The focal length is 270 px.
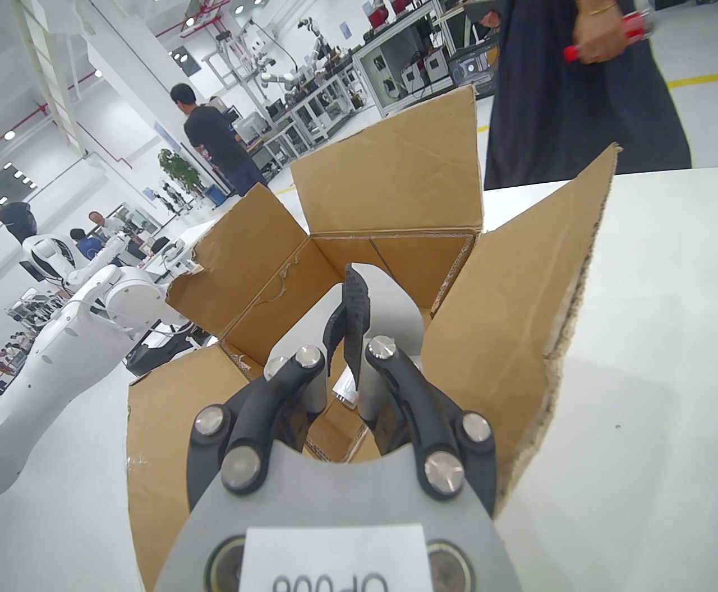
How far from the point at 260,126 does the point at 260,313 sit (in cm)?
556.9

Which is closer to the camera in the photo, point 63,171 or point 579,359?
point 579,359

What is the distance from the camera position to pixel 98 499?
5.147 ft

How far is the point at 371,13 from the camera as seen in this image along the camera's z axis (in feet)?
9.623

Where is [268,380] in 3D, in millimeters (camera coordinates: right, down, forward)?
(-24, 28, 79)

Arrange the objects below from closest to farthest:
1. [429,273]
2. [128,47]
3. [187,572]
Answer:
[187,572], [429,273], [128,47]

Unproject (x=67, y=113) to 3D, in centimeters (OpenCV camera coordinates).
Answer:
(-526.0, -324.8, 456.3)

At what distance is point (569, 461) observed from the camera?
0.225 metres

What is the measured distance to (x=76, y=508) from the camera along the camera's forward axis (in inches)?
63.04

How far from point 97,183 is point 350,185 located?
7612 mm

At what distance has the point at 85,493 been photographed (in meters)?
1.668

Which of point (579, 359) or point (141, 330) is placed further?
point (141, 330)

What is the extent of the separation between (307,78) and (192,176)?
285.6 cm

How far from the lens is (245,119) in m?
4.797

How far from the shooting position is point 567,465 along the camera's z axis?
0.224 metres

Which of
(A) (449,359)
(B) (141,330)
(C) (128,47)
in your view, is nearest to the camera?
(A) (449,359)

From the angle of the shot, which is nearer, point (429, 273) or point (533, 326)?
point (533, 326)

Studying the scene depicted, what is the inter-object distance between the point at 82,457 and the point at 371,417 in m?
3.172

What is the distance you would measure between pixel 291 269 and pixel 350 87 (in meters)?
5.305

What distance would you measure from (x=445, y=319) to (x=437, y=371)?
4.1 centimetres

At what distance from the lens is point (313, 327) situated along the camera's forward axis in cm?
10.1

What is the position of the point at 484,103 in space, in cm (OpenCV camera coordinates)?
(120.0, -161.0, 226.2)

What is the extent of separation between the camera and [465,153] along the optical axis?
225 millimetres
